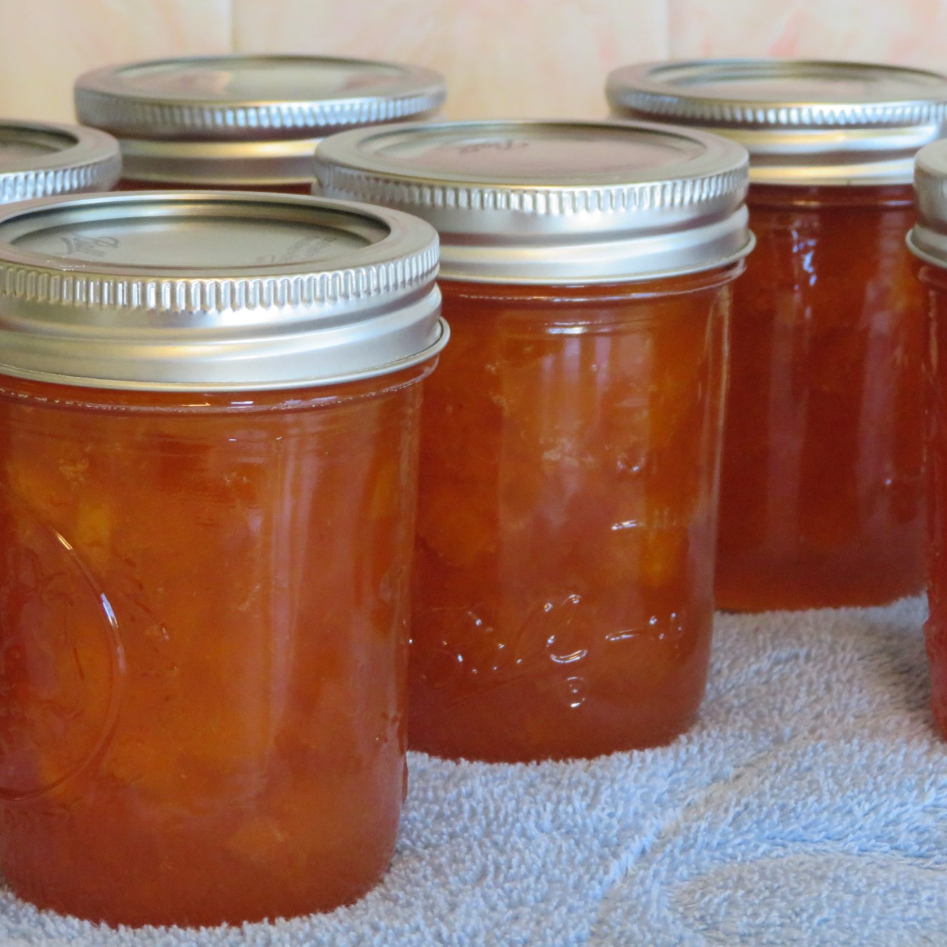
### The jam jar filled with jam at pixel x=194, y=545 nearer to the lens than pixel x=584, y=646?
Yes.

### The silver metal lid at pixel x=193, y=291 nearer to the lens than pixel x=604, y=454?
Yes.

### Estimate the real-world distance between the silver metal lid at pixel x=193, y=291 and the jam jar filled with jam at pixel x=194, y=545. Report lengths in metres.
0.037 metres.

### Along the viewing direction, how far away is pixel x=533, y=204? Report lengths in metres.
0.419 metres.

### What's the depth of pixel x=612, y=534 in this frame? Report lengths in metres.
0.442 metres.

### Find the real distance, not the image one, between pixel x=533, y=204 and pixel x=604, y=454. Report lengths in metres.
0.045 metres.

